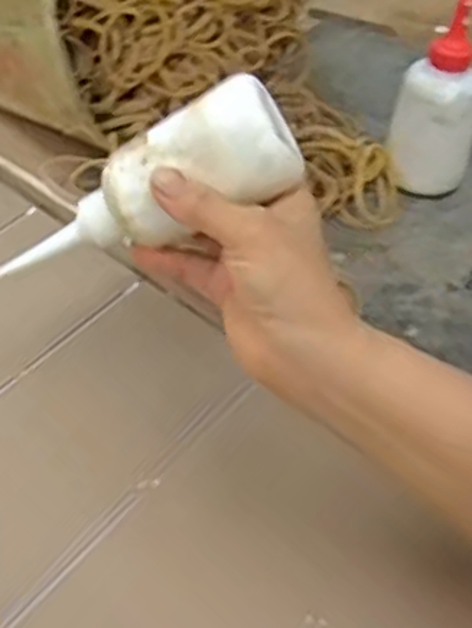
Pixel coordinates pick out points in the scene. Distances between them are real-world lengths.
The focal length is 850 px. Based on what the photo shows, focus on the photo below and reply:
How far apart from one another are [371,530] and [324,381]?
0.110m

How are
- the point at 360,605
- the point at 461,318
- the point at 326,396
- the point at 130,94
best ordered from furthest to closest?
the point at 130,94
the point at 461,318
the point at 360,605
the point at 326,396

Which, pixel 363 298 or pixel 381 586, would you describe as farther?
pixel 363 298

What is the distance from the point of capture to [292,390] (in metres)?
0.397

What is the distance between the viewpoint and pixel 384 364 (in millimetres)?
385

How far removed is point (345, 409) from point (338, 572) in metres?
0.106

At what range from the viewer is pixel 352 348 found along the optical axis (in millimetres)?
385

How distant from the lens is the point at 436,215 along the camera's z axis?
0.640m

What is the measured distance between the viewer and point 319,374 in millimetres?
386

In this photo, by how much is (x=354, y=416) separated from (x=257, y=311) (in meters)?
0.061

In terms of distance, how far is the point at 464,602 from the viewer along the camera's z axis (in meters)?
0.440

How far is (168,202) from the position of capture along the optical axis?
400mm

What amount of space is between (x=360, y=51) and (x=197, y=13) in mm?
205

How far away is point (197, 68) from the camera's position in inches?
24.89

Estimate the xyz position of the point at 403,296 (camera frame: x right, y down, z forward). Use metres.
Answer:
(0.110, -0.013, 0.575)

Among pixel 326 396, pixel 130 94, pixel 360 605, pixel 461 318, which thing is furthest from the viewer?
pixel 130 94

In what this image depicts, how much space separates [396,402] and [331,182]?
0.284 m

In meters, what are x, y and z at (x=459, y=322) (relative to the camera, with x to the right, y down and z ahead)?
(0.143, 0.004, 0.566)

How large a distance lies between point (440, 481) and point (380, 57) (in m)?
0.515

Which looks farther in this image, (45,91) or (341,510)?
(45,91)

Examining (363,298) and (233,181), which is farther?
(363,298)

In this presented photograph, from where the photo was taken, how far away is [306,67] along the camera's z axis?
0.726 m

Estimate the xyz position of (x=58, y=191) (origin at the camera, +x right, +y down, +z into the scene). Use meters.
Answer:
(-0.129, -0.089, 0.604)
